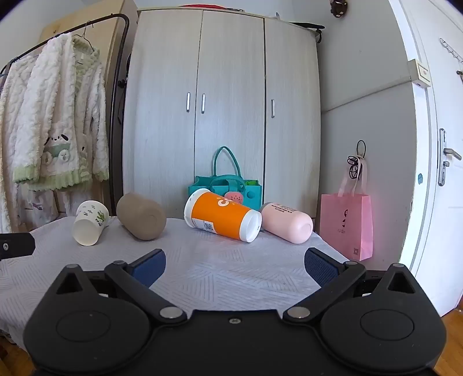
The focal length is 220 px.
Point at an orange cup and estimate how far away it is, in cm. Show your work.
Position in the image: (209, 212)
Edges: (185, 204), (261, 224)
Apparent size = sqrt((261 - 185)^2 + (224 - 204)^2) = 79 px
Actual size ≈ 14.9 cm
Depth = focal length * actual size / apparent size = 220 * 14.9 / 79 = 41.5 cm
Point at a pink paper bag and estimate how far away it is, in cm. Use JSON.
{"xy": [346, 221], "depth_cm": 81.8}
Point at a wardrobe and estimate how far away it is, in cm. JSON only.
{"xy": [213, 79], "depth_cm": 91.9}
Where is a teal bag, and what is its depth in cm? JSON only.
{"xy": [253, 192], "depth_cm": 84.8}
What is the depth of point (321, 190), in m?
1.165
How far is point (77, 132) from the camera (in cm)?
64.5
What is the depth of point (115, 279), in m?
0.071
